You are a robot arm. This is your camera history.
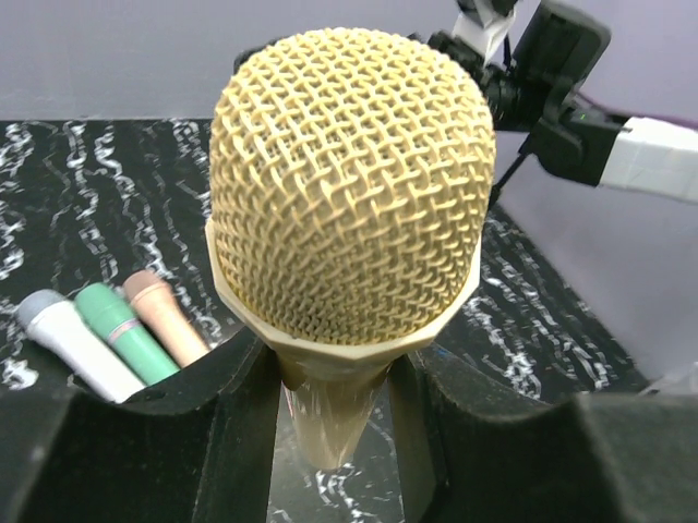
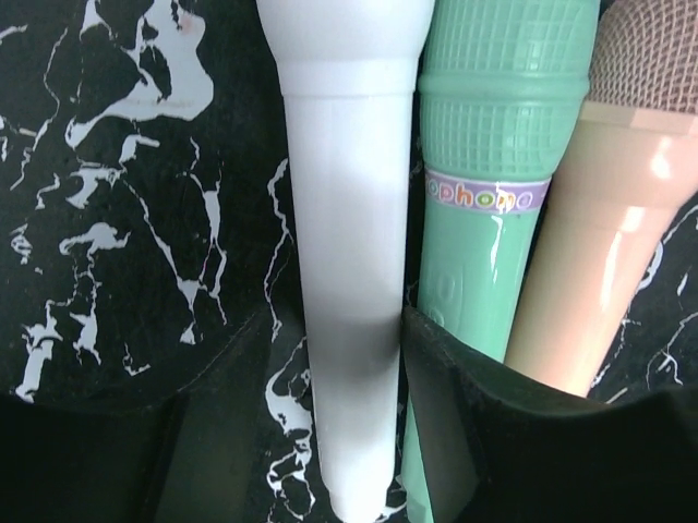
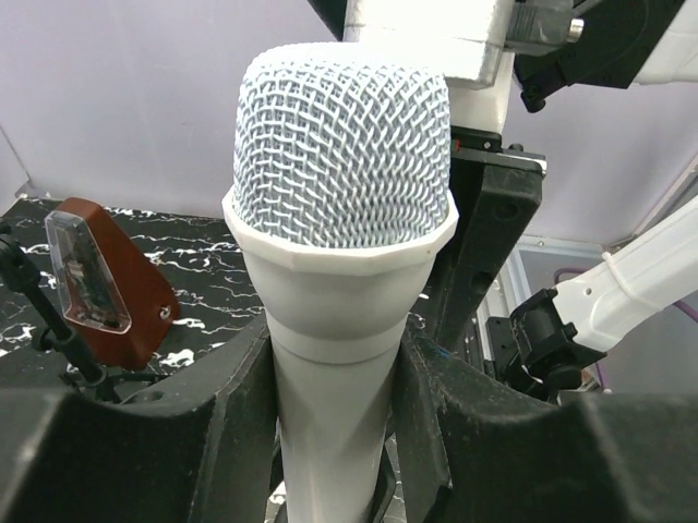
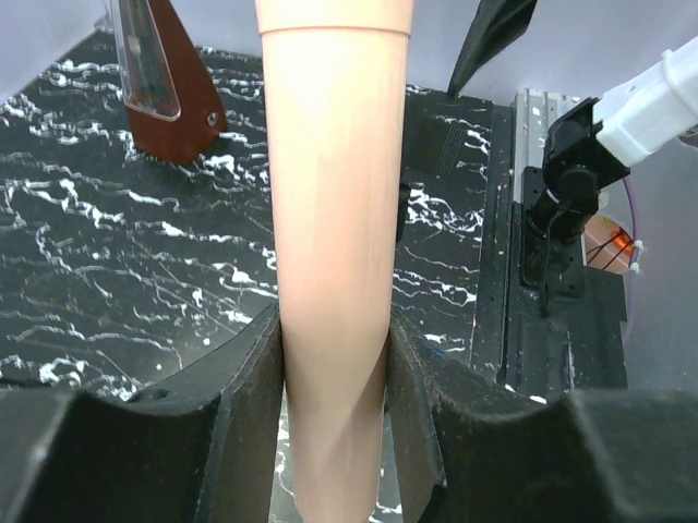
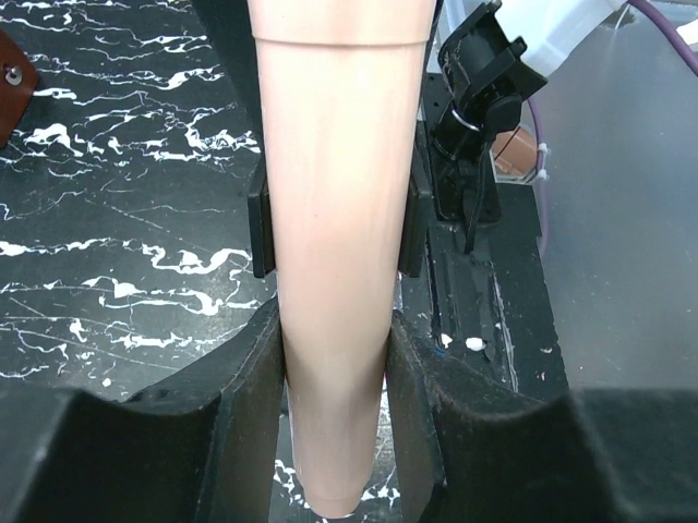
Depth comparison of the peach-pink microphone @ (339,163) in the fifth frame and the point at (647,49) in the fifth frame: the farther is the point at (647,49) in the fifth frame.
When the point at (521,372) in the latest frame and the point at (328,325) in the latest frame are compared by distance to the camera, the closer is the point at (328,325) in the latest frame.
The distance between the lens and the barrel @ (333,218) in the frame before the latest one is 0.101 metres.
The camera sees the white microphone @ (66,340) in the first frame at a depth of 0.425 metres.
